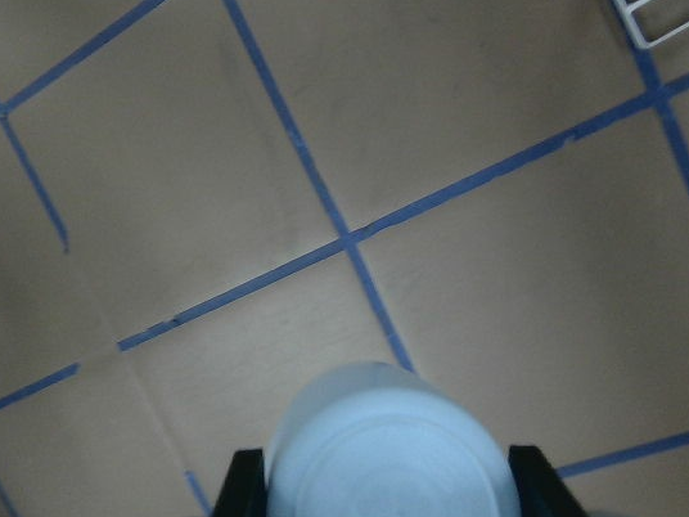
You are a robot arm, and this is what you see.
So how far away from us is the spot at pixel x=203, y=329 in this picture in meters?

Relative to the camera, the spot at pixel x=203, y=329 sits at a depth of 0.533 m.

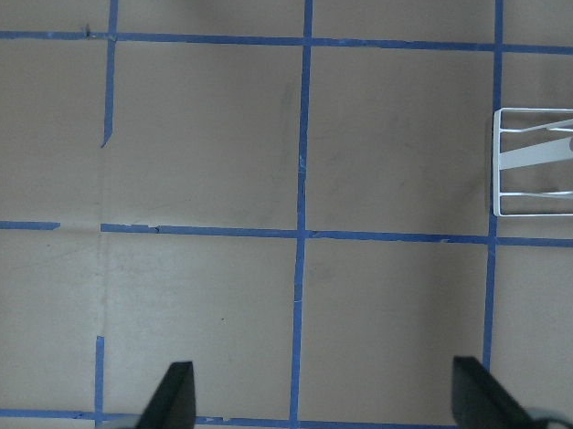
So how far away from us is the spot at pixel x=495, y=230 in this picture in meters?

Relative to the camera, the spot at pixel x=495, y=230 sits at a depth of 0.526 m.

